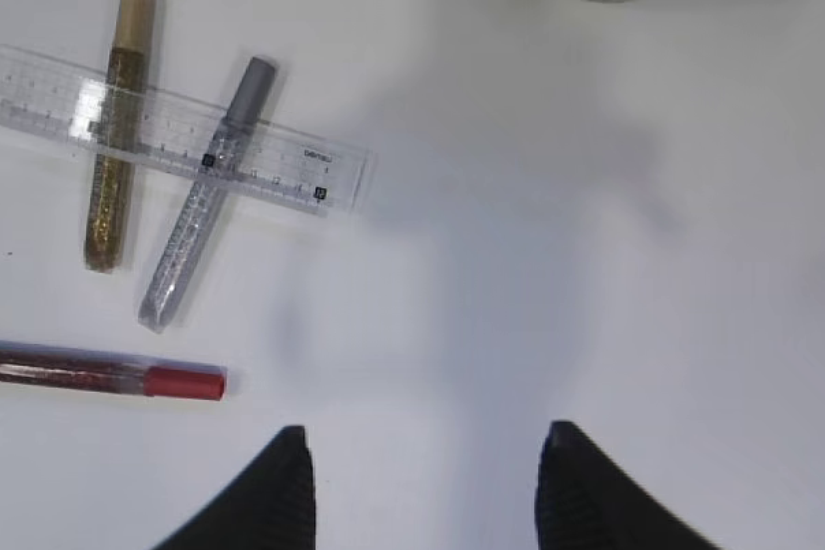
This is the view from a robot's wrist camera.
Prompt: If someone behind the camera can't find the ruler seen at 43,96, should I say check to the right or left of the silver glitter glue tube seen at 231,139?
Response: Left

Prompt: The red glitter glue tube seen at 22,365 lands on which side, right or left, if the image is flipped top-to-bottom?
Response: Left

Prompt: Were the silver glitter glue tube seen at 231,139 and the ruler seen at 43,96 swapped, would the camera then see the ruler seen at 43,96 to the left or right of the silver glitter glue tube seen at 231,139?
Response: Right

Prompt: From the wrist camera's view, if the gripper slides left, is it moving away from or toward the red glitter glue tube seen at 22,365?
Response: Toward

